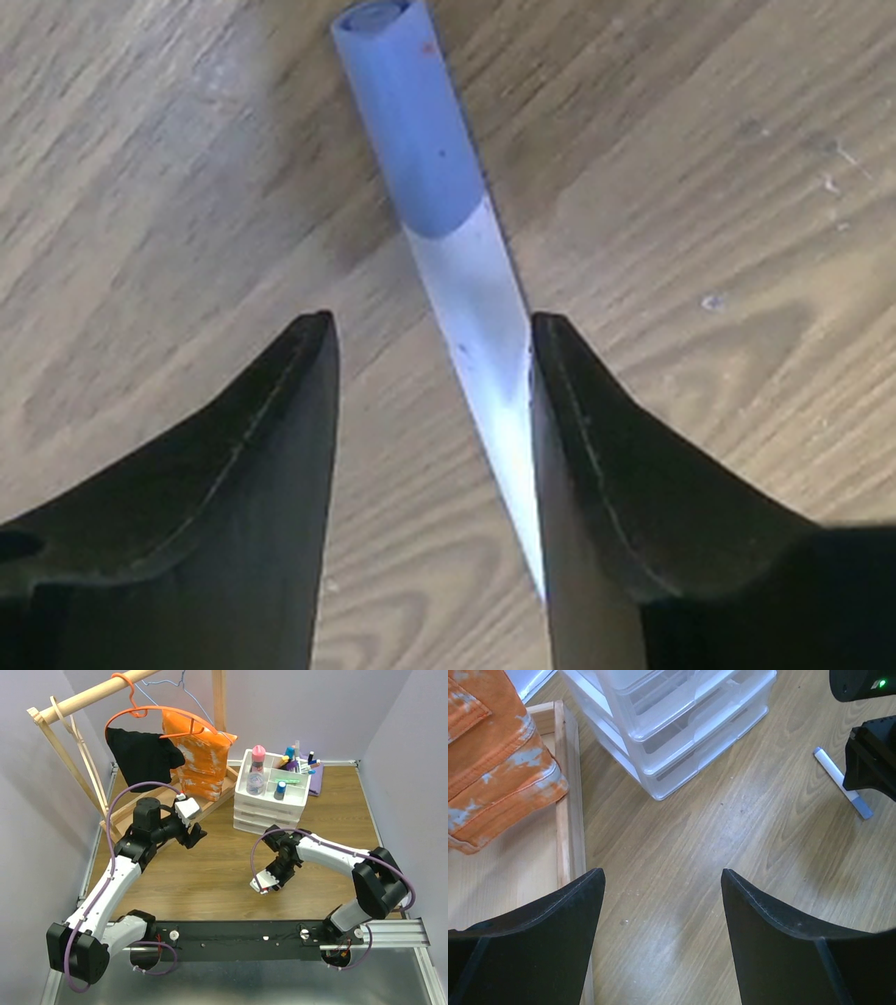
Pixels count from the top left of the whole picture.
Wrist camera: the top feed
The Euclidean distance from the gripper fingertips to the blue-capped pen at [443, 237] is 1.4 cm.
